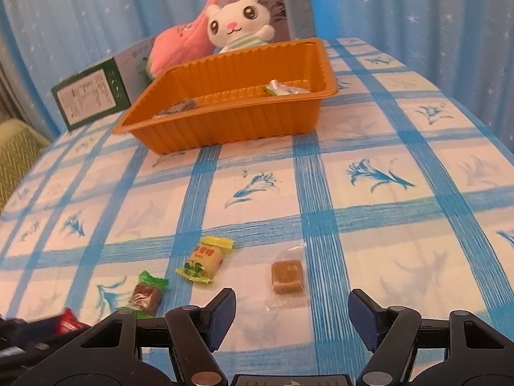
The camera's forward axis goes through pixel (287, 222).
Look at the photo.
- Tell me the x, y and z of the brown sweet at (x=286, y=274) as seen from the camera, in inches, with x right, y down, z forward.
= [-0.1, 1.3, 7.7]
